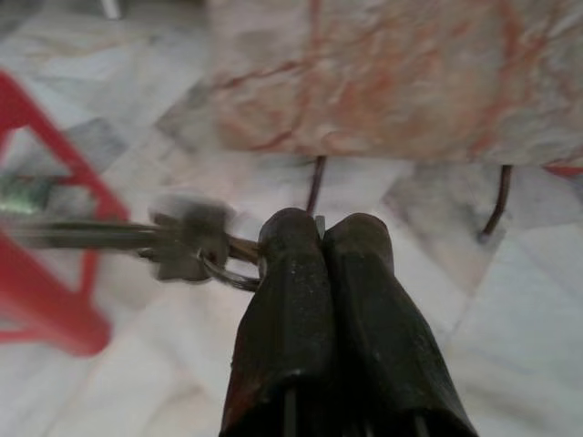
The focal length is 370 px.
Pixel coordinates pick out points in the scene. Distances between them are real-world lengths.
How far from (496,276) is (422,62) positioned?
0.585 metres

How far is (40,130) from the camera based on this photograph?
565 mm

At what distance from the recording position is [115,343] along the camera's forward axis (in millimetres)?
705

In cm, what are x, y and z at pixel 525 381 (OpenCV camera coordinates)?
(49.7, 36.0, 78.2)

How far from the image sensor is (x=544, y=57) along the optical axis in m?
0.564

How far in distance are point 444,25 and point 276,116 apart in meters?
0.284

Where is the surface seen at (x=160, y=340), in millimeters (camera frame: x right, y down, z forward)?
(-260, 247, 719)

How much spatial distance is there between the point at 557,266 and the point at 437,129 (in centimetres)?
55.3

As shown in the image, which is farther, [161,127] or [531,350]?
[161,127]

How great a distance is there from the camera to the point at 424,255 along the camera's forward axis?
2.921ft

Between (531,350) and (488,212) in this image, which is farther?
(488,212)

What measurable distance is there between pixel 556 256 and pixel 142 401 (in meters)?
1.015

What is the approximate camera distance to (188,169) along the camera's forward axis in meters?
0.925

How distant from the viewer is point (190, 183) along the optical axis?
907 millimetres

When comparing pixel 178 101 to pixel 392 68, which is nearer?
pixel 392 68

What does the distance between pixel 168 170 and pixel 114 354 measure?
43.7cm

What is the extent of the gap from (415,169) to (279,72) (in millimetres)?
605

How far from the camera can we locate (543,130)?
694mm

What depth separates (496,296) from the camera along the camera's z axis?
0.861 meters

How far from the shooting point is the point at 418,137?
68.9cm

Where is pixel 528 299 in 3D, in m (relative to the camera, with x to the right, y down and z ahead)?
(0.559, 0.204, 0.868)

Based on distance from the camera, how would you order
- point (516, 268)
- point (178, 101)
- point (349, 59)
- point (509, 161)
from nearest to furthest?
point (349, 59) → point (509, 161) → point (516, 268) → point (178, 101)

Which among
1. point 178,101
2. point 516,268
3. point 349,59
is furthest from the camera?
point 178,101
